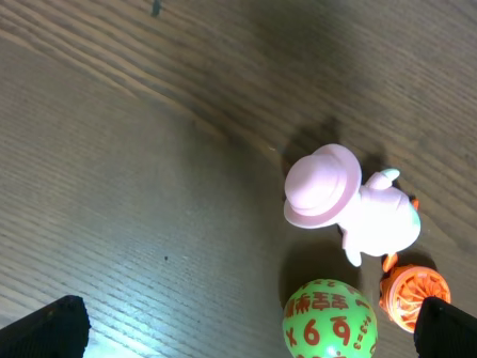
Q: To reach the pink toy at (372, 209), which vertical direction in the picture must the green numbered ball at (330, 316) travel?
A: up
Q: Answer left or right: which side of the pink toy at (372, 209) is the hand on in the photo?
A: left
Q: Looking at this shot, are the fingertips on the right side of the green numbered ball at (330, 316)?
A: nope
